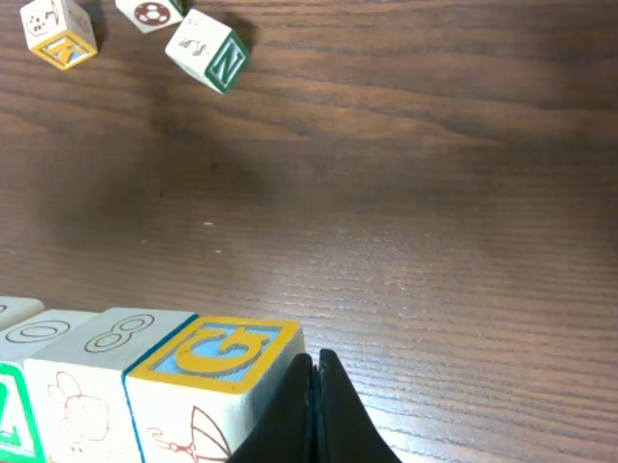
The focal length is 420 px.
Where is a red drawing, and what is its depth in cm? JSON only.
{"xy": [85, 421], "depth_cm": 9.0}
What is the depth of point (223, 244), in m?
0.248
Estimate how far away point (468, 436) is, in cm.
20.6
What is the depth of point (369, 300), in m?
0.225
